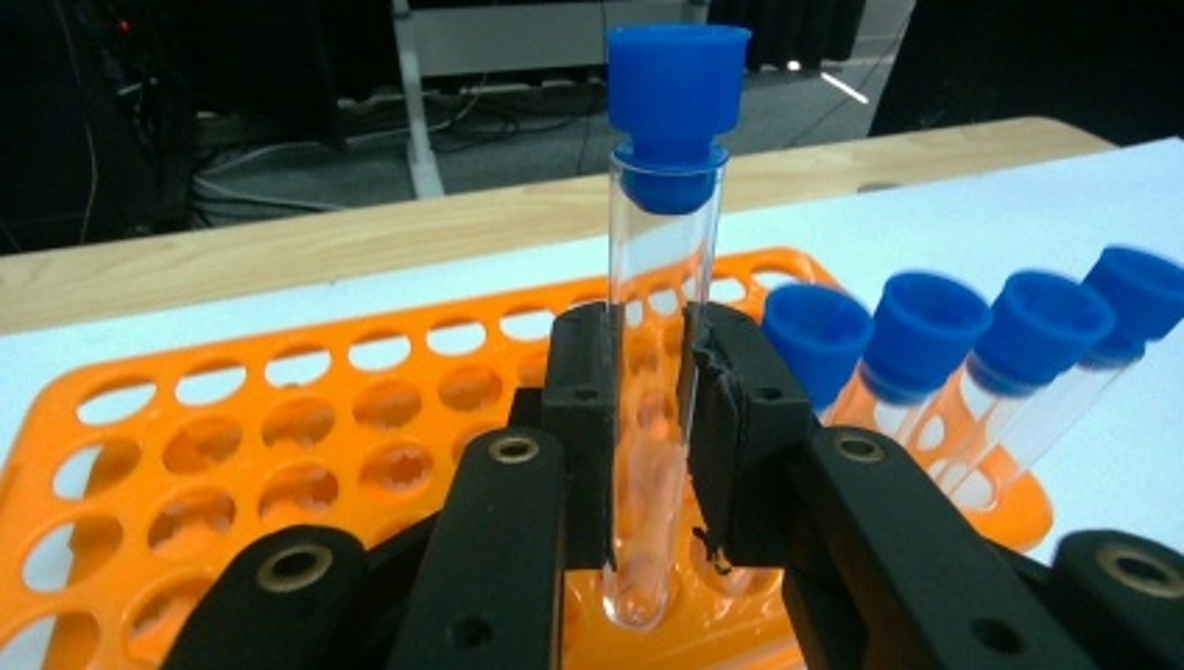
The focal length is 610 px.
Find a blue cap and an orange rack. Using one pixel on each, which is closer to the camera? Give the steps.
Blue cap: at (816, 325), depth ≈ 9.2 cm
Orange rack: at (194, 448), depth ≈ 15.6 cm
Compare the depths: 9.2 < 15.6
Answer: blue cap
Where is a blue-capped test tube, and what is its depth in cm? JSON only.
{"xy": [1137, 277], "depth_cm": 10.5}
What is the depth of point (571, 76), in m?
2.07
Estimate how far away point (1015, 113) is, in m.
1.23
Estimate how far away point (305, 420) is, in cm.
16.3
